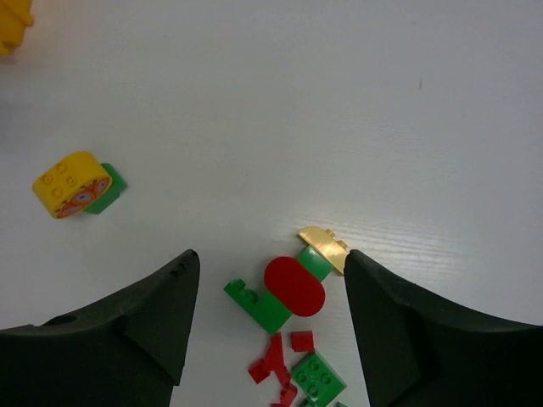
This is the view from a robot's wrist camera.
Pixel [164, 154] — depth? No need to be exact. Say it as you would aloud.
Thirty-six centimetres.
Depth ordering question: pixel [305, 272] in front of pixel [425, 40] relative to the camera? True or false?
True.
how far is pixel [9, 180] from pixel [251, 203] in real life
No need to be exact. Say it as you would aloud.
Twenty-seven centimetres.
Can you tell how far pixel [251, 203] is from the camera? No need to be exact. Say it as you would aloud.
Thirty-five centimetres.
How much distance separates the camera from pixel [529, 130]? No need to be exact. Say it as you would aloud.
Thirty-five centimetres.
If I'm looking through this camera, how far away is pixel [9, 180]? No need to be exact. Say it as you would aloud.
Thirty-seven centimetres.
